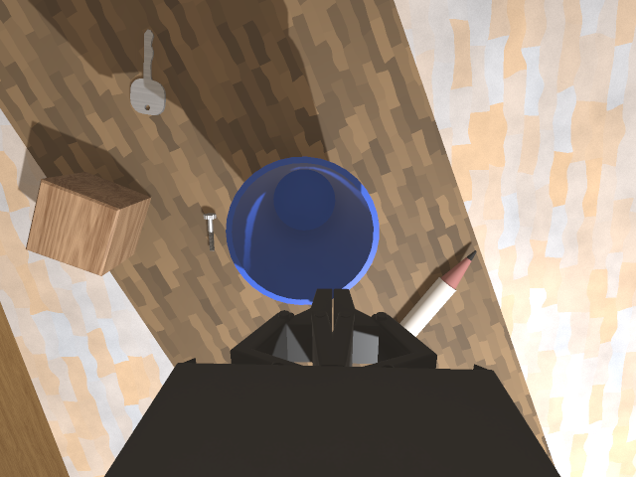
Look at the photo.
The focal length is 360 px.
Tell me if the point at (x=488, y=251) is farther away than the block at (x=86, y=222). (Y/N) Y.
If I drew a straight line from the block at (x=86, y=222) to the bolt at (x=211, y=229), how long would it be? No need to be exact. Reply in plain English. roughly 0.08 m
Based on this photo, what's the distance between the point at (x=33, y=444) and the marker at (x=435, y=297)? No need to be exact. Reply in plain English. Just about 1.48 m.
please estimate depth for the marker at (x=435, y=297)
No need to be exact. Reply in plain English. About 0.29 m from the camera.
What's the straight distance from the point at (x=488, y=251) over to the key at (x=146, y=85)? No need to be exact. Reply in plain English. ~0.30 m
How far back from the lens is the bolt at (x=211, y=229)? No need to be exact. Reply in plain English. The depth is 0.28 m.
